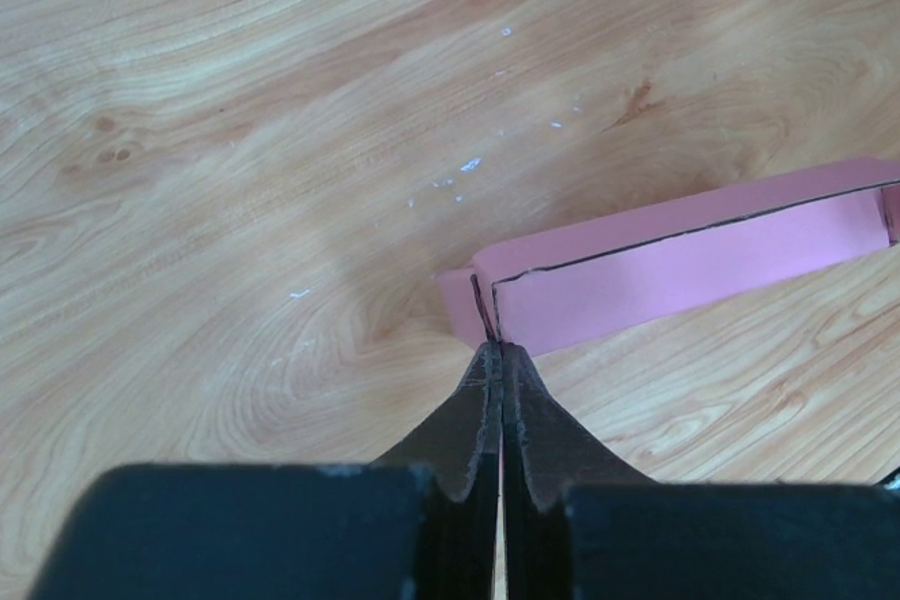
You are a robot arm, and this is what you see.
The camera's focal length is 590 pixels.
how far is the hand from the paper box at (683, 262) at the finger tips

about 5.2 cm

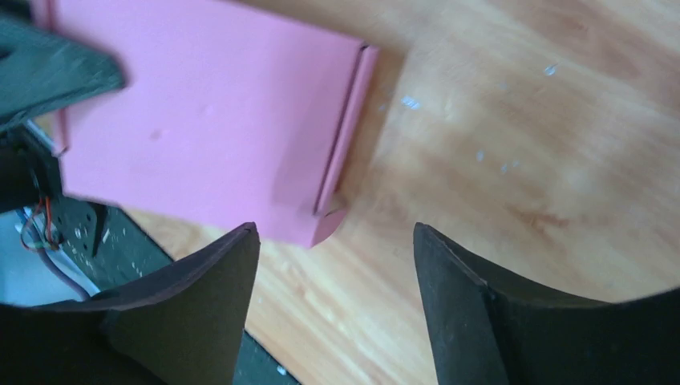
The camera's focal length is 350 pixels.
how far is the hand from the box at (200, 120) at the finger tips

about 7.2 cm

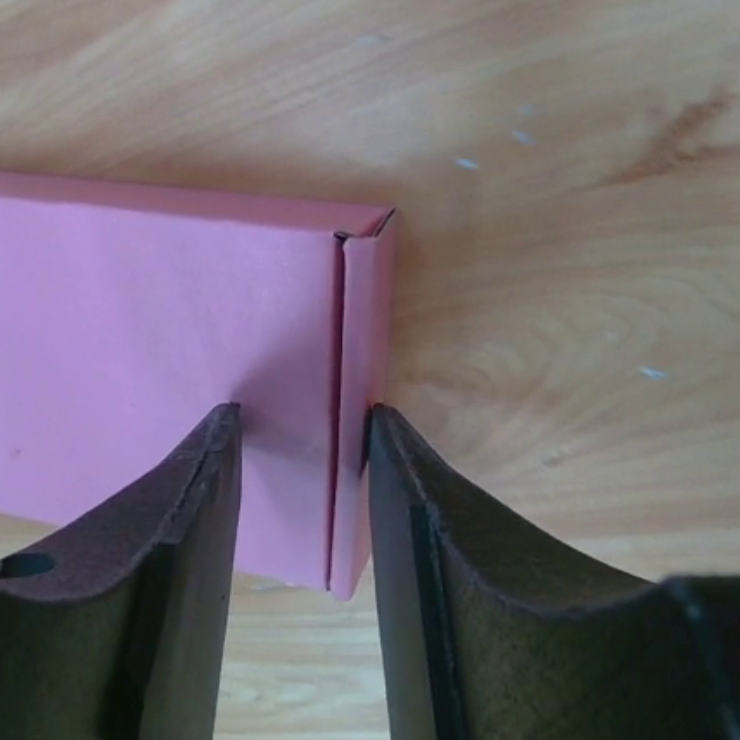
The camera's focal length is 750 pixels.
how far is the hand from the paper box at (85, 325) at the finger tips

about 4.9 cm

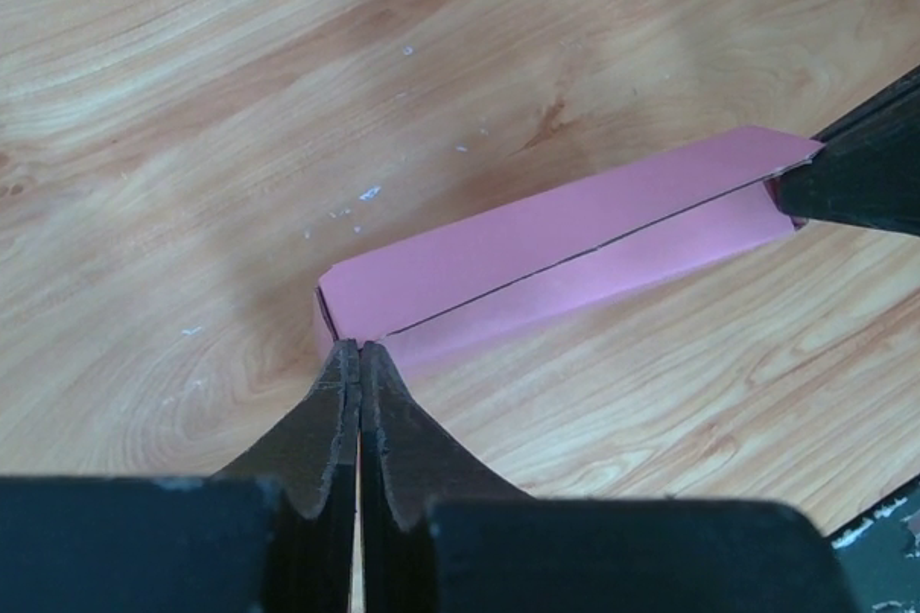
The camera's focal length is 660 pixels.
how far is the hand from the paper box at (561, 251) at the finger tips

about 5.5 cm

